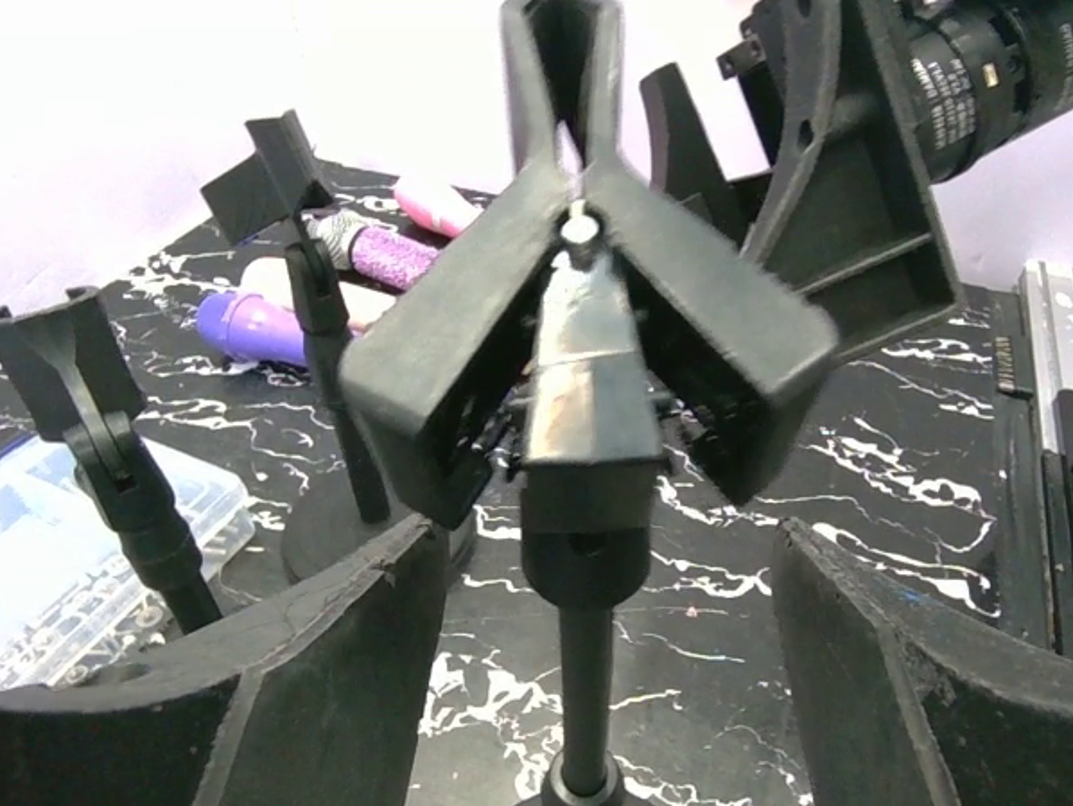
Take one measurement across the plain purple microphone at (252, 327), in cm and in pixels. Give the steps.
Real span ≈ 4.6 cm
Endpoints: (248, 359), (257, 295)
Span in pixels = sqrt((257 - 248)^2 + (359 - 295)^2) = 65 px
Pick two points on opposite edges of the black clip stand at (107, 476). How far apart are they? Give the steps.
Real span ≈ 10.5 cm
Endpoints: (37, 313), (157, 591)
Span in pixels = sqrt((157 - 37)^2 + (591 - 313)^2) = 303 px
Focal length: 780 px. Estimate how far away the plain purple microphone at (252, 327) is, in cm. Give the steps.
Distance from the camera = focal length * real span / span in pixels = 780 * 4.6 / 65 = 55.2 cm
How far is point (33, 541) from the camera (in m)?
0.429
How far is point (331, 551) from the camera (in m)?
0.422
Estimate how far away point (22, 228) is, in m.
0.569
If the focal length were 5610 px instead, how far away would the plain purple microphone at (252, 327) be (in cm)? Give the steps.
Distance from the camera = focal length * real span / span in pixels = 5610 * 4.6 / 65 = 397.0 cm
